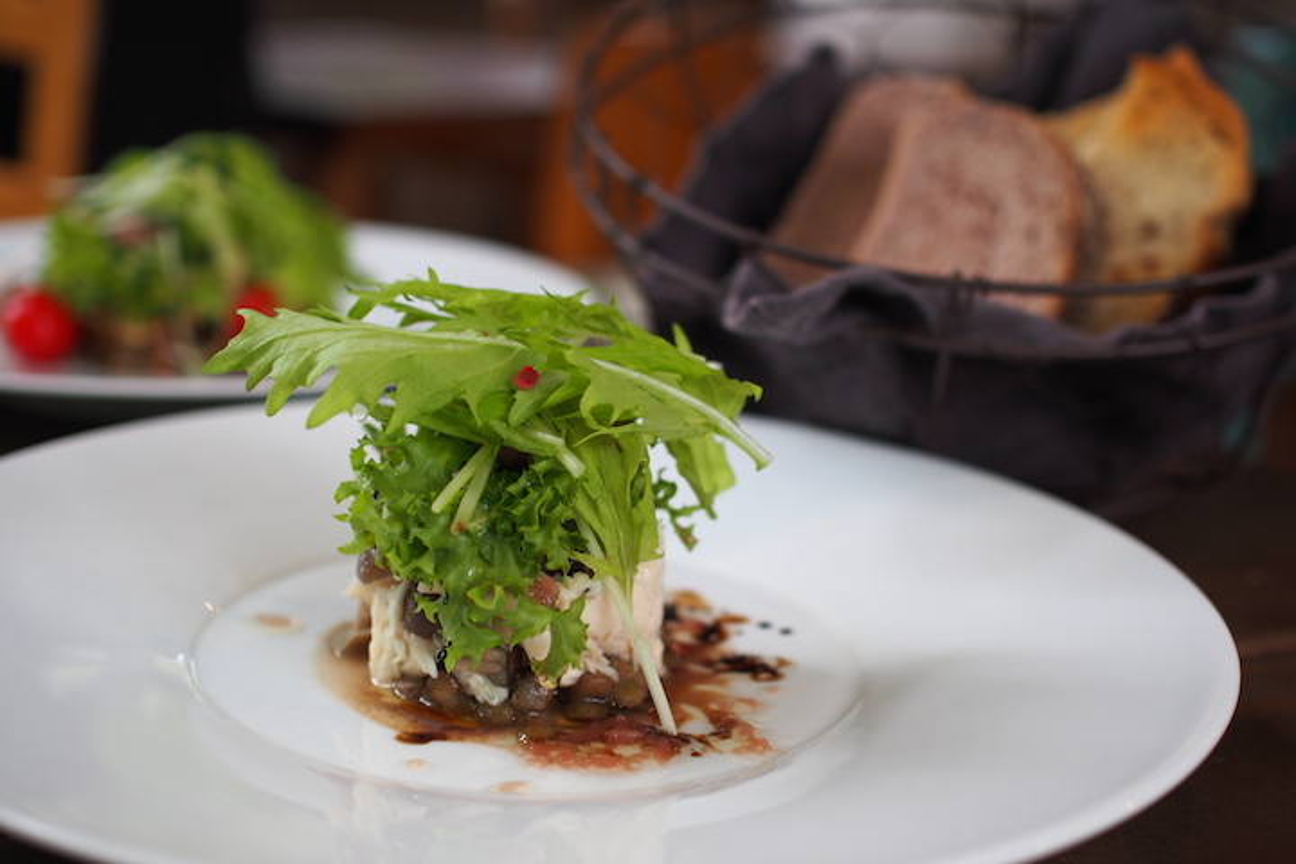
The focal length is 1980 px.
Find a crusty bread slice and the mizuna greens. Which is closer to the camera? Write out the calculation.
Crusty bread slice: pixel (1156, 180), depth ≈ 58.0 cm
Mizuna greens: pixel (508, 447), depth ≈ 41.8 cm
Comparison: 41.8 < 58.0
Closer: mizuna greens
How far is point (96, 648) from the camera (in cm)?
41.0
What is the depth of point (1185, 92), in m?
0.590
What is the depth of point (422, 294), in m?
0.424
